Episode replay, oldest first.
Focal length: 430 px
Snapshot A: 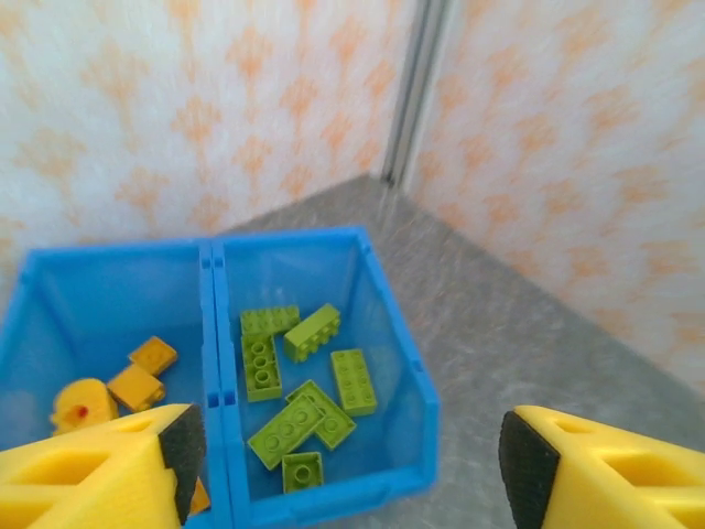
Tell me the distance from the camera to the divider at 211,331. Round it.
Looks like 0.33 m.

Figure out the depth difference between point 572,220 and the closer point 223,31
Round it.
About 0.14 m further away.

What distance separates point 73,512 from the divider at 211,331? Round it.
It comes to 0.29 m.

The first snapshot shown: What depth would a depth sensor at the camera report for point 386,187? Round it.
0.72 m from the camera.

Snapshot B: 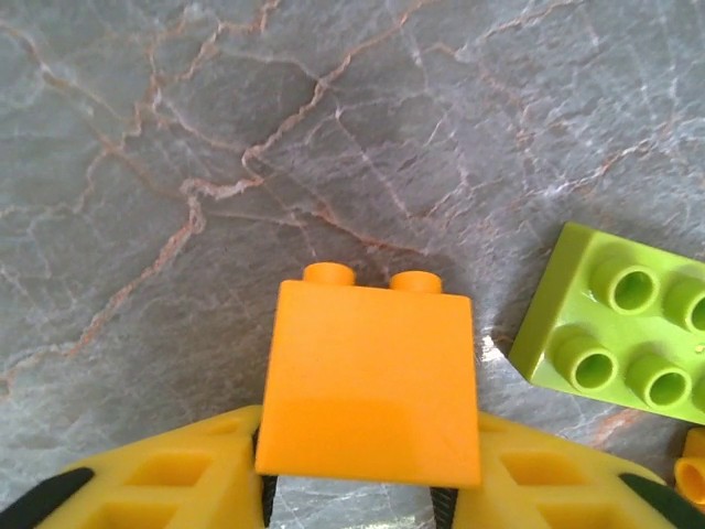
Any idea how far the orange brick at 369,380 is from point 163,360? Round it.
Somewhere around 0.05 m.

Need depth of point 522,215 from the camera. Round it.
Depth: 0.08 m.

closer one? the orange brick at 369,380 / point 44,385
The orange brick at 369,380, by the look of it.

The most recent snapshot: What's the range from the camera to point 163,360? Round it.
Maybe 0.09 m.

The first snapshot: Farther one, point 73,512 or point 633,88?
Point 633,88, I'd say.

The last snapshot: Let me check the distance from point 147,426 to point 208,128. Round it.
I get 0.06 m.

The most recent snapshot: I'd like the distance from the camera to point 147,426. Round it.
That's 0.09 m.

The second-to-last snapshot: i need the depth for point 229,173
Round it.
That's 0.55 m.

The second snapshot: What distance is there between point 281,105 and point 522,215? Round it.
I get 0.05 m.

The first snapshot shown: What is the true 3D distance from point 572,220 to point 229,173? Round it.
Approximately 0.45 m.

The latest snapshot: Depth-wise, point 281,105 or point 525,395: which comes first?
I'd say point 281,105.

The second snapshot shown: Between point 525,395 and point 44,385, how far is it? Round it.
Around 0.10 m.

